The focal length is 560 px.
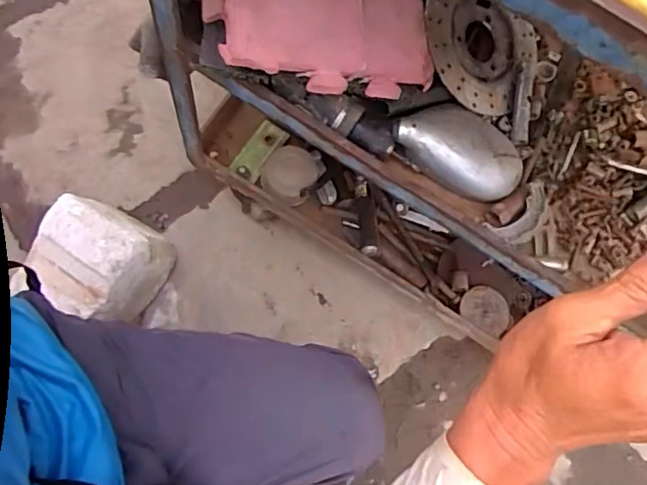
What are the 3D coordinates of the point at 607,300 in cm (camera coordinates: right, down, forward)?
(13.7, 2.8, 27.1)

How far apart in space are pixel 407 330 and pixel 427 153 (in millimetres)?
463

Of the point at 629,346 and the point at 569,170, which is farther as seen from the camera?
the point at 569,170

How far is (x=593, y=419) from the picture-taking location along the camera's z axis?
0.880 ft

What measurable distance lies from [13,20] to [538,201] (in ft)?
3.267

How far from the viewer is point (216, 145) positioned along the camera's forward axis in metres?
0.919

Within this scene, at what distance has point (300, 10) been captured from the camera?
557 mm

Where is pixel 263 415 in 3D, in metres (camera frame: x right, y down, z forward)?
(-0.066, 0.191, 0.618)

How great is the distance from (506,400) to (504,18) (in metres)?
0.527

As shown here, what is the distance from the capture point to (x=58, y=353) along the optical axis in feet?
1.826

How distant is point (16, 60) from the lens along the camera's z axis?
101.7cm

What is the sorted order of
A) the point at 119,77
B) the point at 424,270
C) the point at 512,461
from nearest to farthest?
the point at 512,461
the point at 424,270
the point at 119,77

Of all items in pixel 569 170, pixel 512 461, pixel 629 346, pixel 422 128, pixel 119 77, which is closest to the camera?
pixel 629 346

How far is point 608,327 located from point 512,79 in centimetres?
47.2

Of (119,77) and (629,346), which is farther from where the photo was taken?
(119,77)

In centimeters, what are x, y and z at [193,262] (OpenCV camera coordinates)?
(-22.4, 3.5, 96.2)

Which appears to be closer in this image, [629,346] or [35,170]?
[629,346]

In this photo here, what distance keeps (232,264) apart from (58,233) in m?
0.277

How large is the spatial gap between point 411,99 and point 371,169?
94 millimetres

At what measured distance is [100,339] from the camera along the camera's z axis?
614mm

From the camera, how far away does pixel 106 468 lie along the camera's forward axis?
529mm

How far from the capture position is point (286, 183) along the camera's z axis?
86.8cm

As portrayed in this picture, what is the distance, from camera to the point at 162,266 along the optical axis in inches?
35.84
